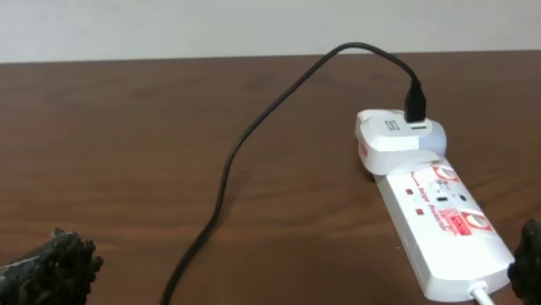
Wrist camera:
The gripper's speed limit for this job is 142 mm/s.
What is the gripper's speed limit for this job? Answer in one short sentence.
The gripper's speed limit is 142 mm/s.

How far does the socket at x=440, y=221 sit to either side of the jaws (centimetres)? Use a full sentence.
The lateral move that lines the hand up with the socket at x=440, y=221 is 10.5 cm right.

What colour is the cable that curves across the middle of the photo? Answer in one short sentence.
The cable is black.

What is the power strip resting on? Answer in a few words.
A brown wood-grain surface

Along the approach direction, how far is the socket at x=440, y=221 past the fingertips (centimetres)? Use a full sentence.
For the fingertips to be even with the socket at x=440, y=221, the arm must advance 17.2 cm.

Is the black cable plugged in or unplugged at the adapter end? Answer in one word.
Plugged

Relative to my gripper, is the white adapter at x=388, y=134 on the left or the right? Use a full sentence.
To reach the white adapter at x=388, y=134, the hand has to go right.

